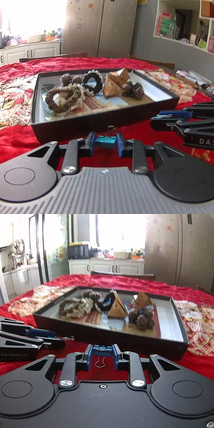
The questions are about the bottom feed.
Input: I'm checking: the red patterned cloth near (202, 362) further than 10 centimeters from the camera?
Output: yep
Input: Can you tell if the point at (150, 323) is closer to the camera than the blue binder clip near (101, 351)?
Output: nope
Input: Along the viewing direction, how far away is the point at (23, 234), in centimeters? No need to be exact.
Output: About 243 centimeters from the camera.
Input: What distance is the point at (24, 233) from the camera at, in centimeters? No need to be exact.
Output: Looks like 244 centimeters.
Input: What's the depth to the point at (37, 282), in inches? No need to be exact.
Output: The depth is 89 inches.
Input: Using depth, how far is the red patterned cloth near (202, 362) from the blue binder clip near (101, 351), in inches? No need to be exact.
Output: Looks like 8 inches.
